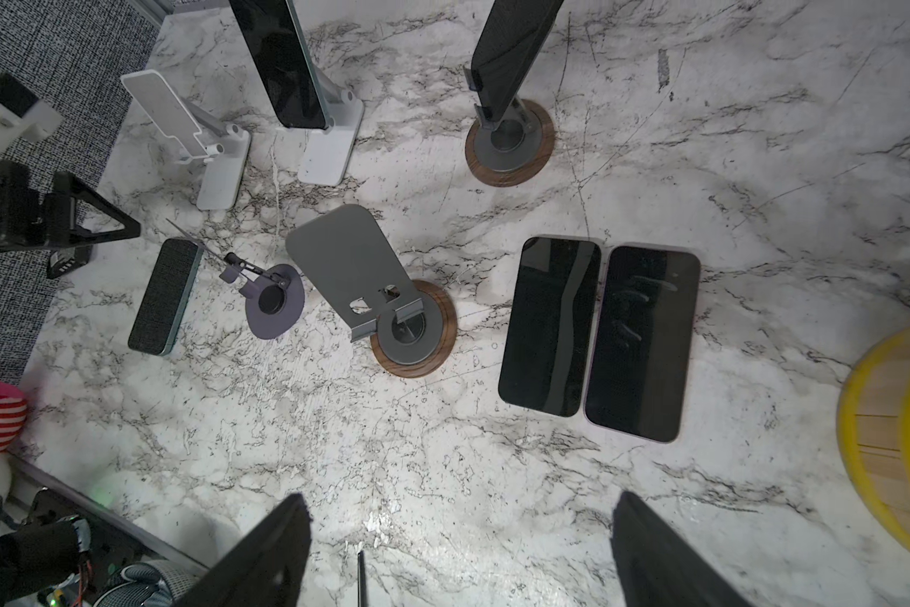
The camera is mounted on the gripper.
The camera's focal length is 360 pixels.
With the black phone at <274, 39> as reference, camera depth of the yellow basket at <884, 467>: closer.
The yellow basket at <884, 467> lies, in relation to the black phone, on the right side of it in the image.
